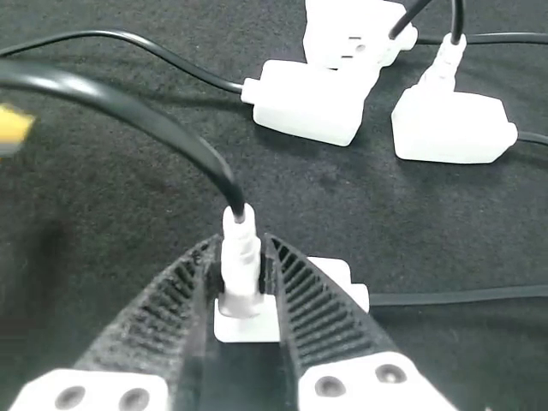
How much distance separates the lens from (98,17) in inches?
8.13

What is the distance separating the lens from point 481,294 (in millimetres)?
164

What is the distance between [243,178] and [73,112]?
0.281 feet

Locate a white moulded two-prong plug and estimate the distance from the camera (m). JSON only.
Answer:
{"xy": [240, 282], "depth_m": 0.112}

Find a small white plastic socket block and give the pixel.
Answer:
(338,282)

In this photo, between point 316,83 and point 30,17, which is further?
point 30,17

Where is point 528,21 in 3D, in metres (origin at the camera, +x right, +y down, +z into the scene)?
(0.158, -0.108, 0.235)

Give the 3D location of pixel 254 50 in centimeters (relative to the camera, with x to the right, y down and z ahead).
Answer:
(-0.7, -7.9, 20.7)

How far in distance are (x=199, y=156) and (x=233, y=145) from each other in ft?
0.344

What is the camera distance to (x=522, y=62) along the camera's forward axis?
22.0 centimetres

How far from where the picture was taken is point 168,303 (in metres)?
0.094

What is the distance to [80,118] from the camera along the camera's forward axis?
181 mm

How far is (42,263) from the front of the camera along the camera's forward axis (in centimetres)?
15.4

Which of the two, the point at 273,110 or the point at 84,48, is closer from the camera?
the point at 273,110

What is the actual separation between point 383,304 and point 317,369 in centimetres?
9.3

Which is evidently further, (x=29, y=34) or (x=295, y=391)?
(x=29, y=34)

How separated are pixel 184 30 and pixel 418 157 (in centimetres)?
13.7

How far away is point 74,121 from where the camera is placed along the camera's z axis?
18.0cm

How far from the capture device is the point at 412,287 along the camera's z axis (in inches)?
6.42
